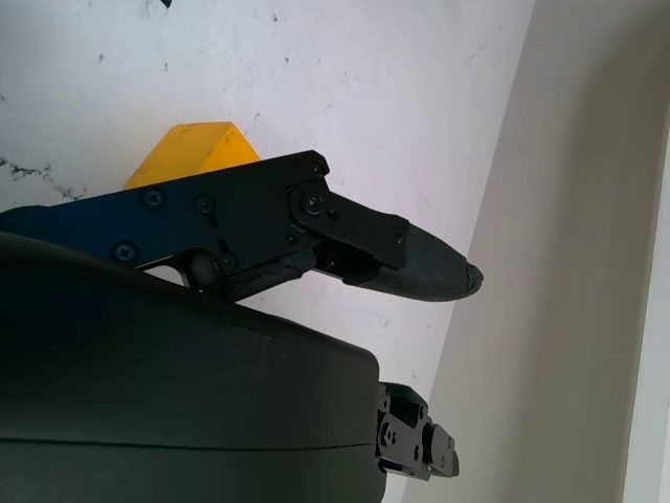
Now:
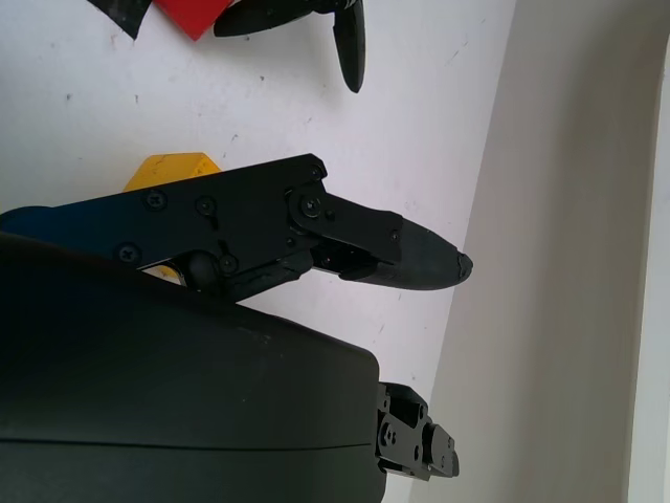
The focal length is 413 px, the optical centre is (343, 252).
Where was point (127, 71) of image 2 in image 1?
[158, 39]
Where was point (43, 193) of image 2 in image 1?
[70, 152]
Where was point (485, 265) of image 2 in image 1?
[489, 268]
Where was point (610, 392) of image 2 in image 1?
[610, 400]
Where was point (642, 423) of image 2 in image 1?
[641, 432]
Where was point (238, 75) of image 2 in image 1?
[264, 54]
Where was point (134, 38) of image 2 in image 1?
[167, 5]
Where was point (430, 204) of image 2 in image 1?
[439, 203]
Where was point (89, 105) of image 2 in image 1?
[120, 68]
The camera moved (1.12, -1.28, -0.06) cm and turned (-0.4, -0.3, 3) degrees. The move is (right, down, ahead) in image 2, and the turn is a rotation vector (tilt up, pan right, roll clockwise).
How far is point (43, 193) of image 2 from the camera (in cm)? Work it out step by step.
Same point in image 1: (70, 152)
Lens distortion: small
Without the rotation = (70, 152) rotated by (0.4, 0.3, -3) degrees = (68, 164)
Parallax in y = 164 − 193 = -29 px
Pixels from centre = 164 − 252 = -88 px
Depth = (focal length × move down − pixels from centre × move ahead) ÷ parallax = (413 × (-1.28) − (-88) × (-0.06)) ÷ (-29) = (-528.64 − 5.28) ÷ (-29) = -533.92 ÷ (-29) = 18.4 cm
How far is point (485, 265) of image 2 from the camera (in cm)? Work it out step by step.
Same point in image 1: (489, 268)
Lens distortion: small
Without the rotation = (489, 268) rotated by (0.4, 0.3, -3) degrees = (492, 257)
Parallax in y = 257 − 265 = -8 px, too small to triangulate
Depth by eye ≈ 68.6 cm
